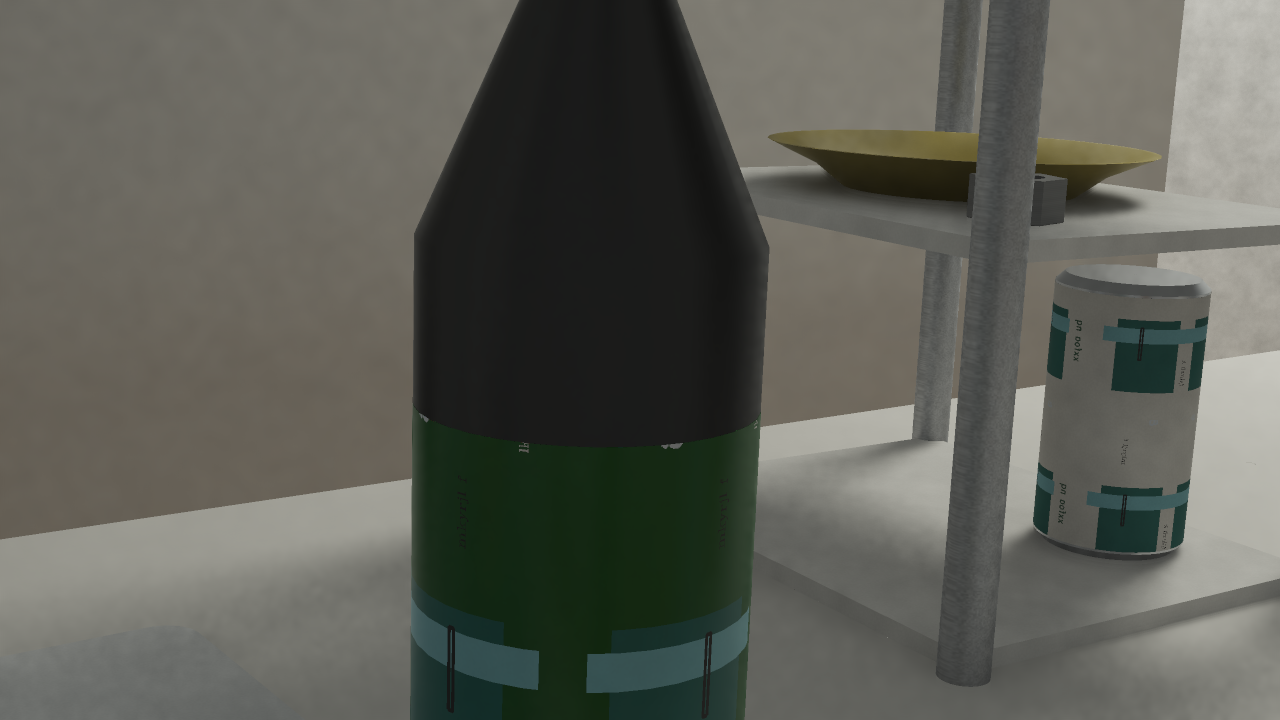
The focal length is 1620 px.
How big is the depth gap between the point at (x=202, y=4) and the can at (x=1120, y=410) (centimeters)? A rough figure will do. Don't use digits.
twenty-five centimetres
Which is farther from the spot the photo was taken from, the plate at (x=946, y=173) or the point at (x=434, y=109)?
the point at (x=434, y=109)
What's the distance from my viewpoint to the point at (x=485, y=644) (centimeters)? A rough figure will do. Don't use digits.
thirty-three centimetres
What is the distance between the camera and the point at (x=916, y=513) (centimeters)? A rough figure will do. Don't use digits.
seventy-seven centimetres
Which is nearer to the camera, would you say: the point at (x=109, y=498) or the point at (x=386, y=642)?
the point at (x=386, y=642)
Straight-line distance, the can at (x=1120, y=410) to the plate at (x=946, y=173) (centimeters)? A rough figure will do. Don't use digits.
thirteen centimetres
